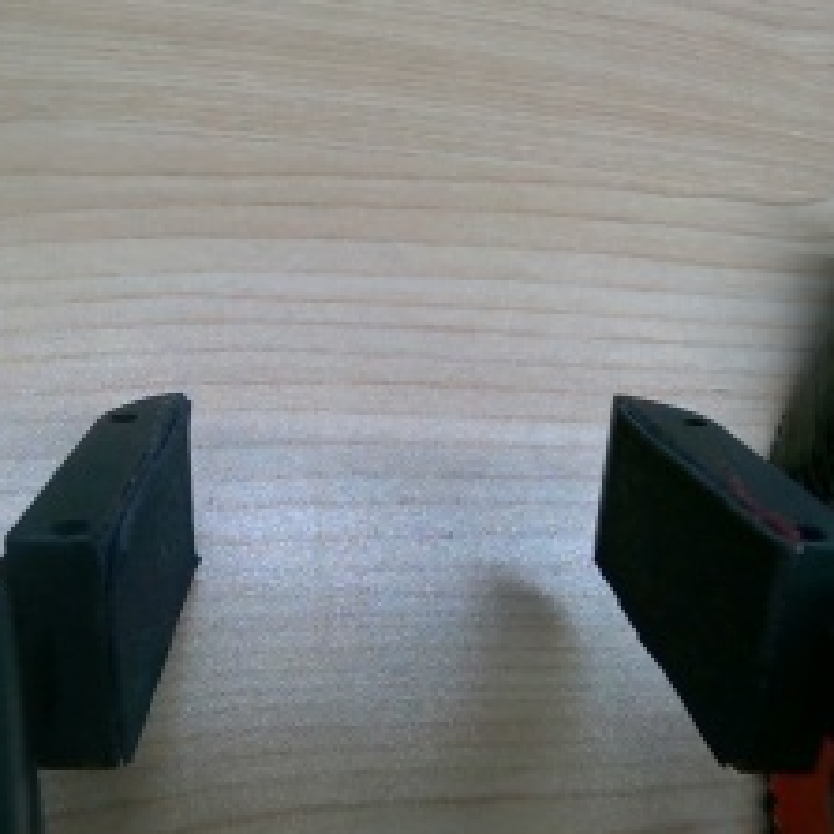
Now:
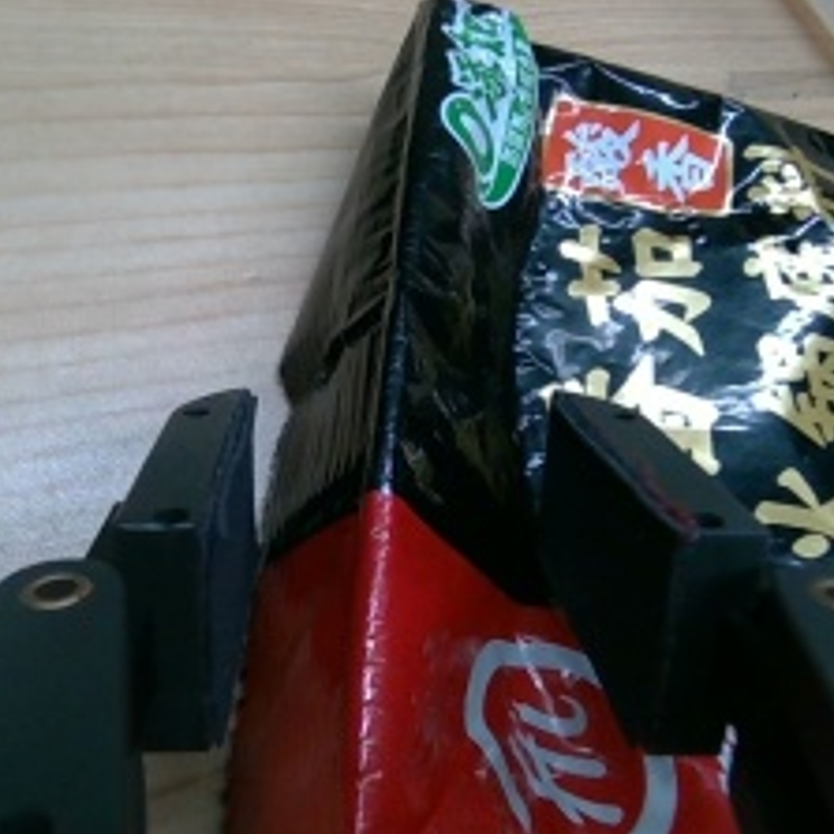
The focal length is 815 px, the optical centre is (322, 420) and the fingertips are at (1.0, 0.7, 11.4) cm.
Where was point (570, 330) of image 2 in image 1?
out of view
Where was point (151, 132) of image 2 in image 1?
[613, 234]
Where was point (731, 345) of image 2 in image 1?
out of view
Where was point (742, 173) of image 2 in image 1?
out of view
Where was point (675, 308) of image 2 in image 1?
out of view
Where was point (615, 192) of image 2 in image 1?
out of view
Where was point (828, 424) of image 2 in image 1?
out of view
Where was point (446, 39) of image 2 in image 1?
out of view
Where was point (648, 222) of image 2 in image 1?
out of view
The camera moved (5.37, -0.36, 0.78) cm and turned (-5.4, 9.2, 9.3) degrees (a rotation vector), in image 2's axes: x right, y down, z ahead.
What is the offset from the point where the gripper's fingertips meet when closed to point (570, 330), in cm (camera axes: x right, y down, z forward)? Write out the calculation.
In image 1: out of view, so can't triangulate
Depth ≈ 12.2 cm
Right of the camera = (x − centre x) × depth ÷ focal length = (570 − 322) × 12.2 ÷ 815 = 3.7 cm
Down from the camera = (y − centre y) × depth ÷ focal length = (330 − 420) × 12.2 ÷ 815 = -1.3 cm
From the fingertips = (right, down, depth) − fingertips = (3.7, -1.3, 12.2) − (1.0, 0.7, 11.4) = (2.7, -2.0, 0.8) cm
Between the fingers? maybe
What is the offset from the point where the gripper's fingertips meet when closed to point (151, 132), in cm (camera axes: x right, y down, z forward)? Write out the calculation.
In image 1: (613, 234)
Lens distortion: small
With the camera's turn undone = (613, 234) rotated by (5.4, -9.2, -9.3) degrees = (440, 127)
Shift in x = 440 − 151 = 289 px
Pixels from centre = 440 − 322 = 118 px
Depth = (focal length × move right − pixels from centre × move ahead) ÷ shift = (815 × 5.37 − 118 × 0.78) ÷ 289 = (4376.55 − 92.04) ÷ 289 = 4284.51 ÷ 289 = 14.8 cm
Right of the camera = (x − centre x) × depth ÷ focal length = (151 − 322) × 14.8 ÷ 815 = -3.1 cm
Down from the camera = (y − centre y) × depth ÷ focal length = (132 − 420) × 14.8 ÷ 815 = -5.2 cm
From the fingertips = (right, down, depth) − fingertips = (-3.1, -5.2, 14.8) − (1.0, 0.7, 11.4) = (-4.1, -5.9, 3.4) cm
Between the fingers? no
